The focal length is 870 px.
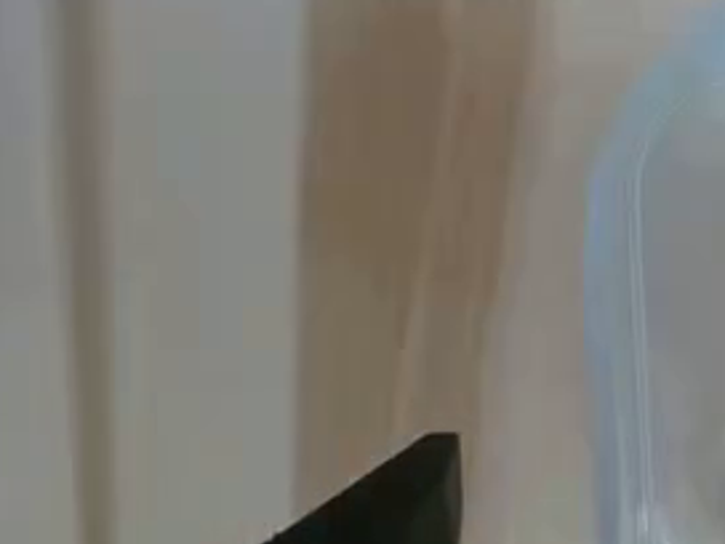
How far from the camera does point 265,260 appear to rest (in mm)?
187

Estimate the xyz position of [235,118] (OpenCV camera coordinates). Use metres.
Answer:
(-0.023, -0.030, 0.181)

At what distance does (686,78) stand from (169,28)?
9.9cm

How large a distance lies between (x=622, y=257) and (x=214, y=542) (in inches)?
4.44

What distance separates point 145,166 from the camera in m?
0.189

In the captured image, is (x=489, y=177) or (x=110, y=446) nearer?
(x=489, y=177)

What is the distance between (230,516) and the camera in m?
0.203

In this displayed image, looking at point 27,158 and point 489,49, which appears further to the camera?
point 27,158

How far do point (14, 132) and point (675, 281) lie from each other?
0.136 meters

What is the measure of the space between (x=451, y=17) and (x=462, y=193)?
3.3 cm

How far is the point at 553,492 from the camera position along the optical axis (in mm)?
182

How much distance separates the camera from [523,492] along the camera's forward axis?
0.184 m

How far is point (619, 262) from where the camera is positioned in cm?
16.8

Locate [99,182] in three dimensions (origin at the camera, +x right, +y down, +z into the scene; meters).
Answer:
(-0.051, -0.018, 0.192)

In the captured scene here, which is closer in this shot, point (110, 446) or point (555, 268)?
point (555, 268)

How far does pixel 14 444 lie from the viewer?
21.2cm

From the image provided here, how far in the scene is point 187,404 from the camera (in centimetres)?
19.9

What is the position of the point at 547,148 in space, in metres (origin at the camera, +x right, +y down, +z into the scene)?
(0.036, -0.024, 0.167)

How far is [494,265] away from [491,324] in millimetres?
12

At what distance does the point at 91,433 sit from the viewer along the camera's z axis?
0.678 ft

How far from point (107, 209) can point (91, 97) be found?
22 millimetres
